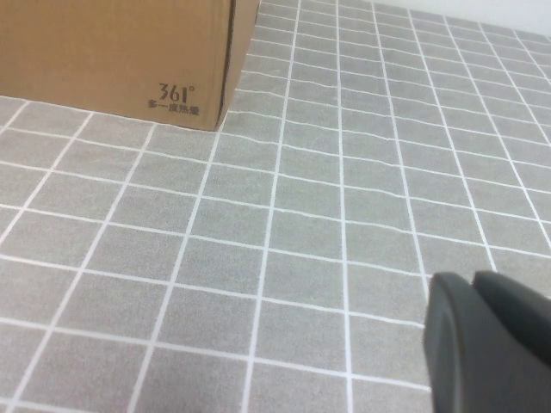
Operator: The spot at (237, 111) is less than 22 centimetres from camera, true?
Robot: No
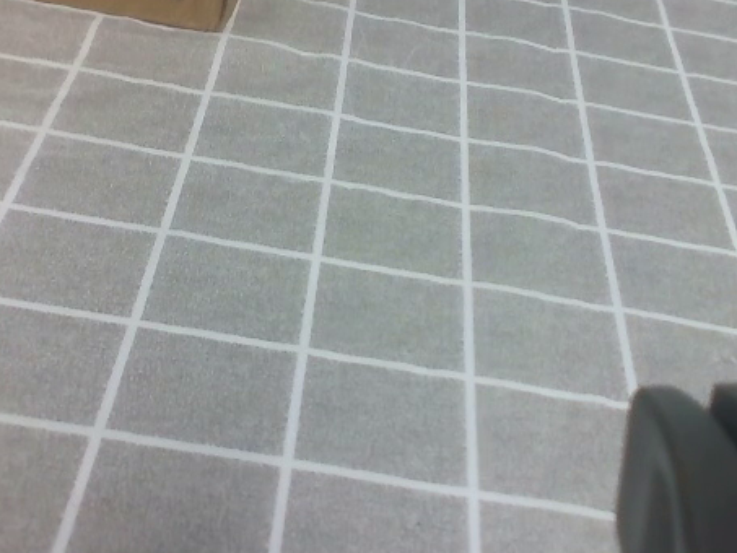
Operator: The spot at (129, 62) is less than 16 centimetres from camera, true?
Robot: No
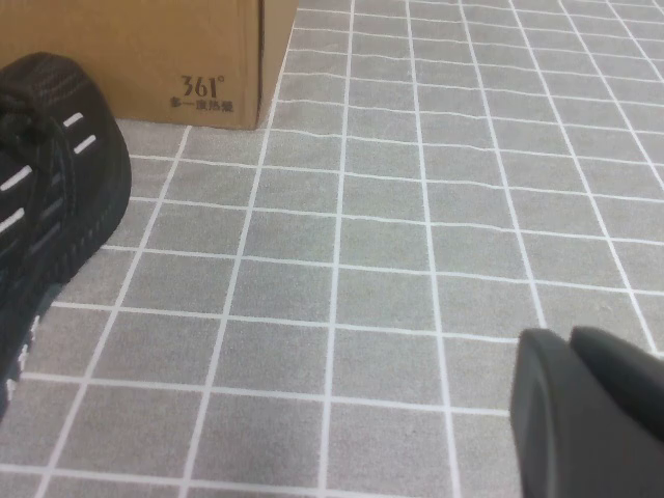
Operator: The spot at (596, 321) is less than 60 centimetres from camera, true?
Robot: Yes
